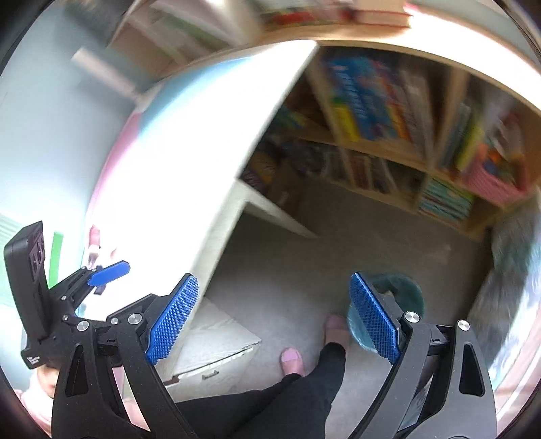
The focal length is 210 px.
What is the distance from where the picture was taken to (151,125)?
1.280 ft

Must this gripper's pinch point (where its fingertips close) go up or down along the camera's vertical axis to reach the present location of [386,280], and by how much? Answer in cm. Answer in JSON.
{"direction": "down", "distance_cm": 14.2}

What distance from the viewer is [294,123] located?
0.621 m

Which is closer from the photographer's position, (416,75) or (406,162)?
(416,75)

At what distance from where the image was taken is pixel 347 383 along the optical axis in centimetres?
66.3

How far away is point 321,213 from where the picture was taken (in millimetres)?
951

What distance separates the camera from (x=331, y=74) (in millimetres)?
370

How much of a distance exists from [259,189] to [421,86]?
59.5 cm

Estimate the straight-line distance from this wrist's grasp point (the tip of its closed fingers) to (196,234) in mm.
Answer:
128

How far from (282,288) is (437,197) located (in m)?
0.760

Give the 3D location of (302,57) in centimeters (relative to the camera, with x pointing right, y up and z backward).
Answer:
(4.2, 23.8, -23.3)

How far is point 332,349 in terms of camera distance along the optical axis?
66.6 cm

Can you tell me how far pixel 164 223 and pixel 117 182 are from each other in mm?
303

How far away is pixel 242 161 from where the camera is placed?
0.763ft

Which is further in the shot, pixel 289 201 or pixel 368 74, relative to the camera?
pixel 289 201

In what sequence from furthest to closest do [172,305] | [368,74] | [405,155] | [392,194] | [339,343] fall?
[392,194] > [339,343] > [405,155] > [368,74] > [172,305]

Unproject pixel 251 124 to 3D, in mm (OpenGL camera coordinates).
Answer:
(-27, 115, -230)

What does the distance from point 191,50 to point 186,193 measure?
473 mm

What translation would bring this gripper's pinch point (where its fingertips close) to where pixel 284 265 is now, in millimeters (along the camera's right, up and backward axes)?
(52, -177, -832)

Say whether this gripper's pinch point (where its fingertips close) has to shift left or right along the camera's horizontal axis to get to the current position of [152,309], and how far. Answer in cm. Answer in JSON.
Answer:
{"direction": "left", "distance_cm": 5.2}

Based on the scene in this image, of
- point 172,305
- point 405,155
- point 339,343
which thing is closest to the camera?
point 172,305

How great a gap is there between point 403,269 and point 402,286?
0.743ft

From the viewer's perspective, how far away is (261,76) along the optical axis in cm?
25.2

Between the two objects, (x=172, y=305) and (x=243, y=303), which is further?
(x=243, y=303)

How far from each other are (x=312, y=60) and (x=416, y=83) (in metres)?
0.210

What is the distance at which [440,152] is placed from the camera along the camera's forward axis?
0.347m

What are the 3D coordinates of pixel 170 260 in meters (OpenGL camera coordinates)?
(-0.126, -0.050, -0.229)
